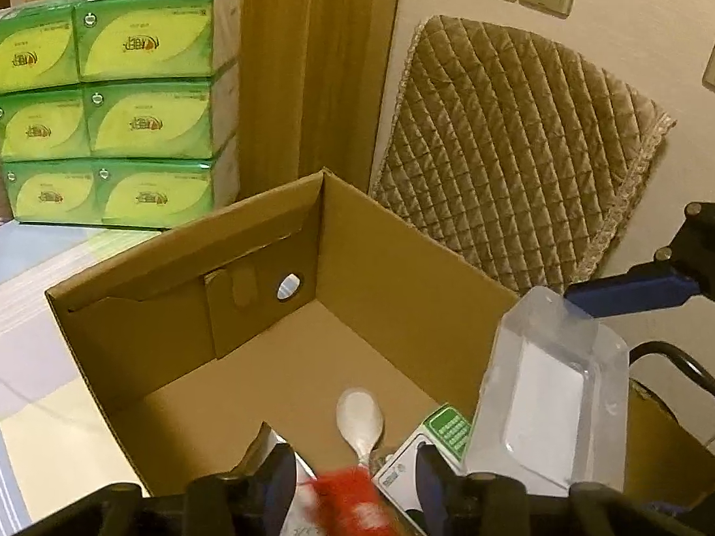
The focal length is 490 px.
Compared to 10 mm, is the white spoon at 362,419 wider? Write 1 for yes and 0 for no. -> 1
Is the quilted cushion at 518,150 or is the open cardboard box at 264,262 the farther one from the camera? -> The quilted cushion is farther.
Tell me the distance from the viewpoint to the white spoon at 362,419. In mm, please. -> Roughly 324 mm.
